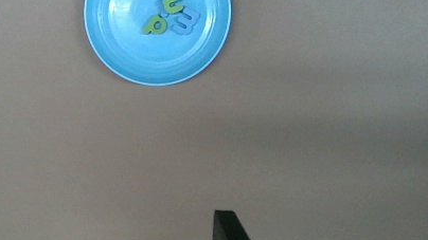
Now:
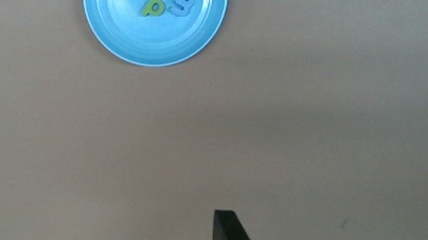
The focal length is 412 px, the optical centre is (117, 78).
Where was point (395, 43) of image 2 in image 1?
[406, 65]
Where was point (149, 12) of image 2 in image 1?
[151, 30]
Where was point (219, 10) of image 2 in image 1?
[222, 29]
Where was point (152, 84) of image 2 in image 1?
[153, 102]
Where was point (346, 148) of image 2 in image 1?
[355, 172]
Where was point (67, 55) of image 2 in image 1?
[68, 72]
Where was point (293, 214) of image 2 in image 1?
[299, 239]
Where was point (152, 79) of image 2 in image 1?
[153, 98]
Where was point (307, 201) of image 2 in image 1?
[313, 226]
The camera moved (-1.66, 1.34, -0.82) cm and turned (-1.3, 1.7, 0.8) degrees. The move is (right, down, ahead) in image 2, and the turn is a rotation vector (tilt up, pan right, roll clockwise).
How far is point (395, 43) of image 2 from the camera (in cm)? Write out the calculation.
Same point in image 1: (406, 65)
Lens distortion: small
Without the rotation = (406, 65) rotated by (1.3, -1.7, -0.8) degrees = (388, 52)
Shift in y = 52 - 43 = 9 px, too small to triangulate
Depth by eye: about 59.0 cm
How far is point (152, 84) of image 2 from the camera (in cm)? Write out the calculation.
Same point in image 1: (153, 102)
Lens distortion: small
Without the rotation = (153, 102) rotated by (1.3, -1.7, -0.8) degrees = (141, 92)
Shift in x = 141 - 152 = -11 px
Pixels from centre = 141 - 117 = 24 px
Depth = (focal length * move right - pixels from centre * move ahead) / shift = (412 * (-1.66) - 24 * (-0.82)) / (-11) = (-683.92 - (-19.68)) / (-11) = -664.24 / (-11) = 60.4 cm
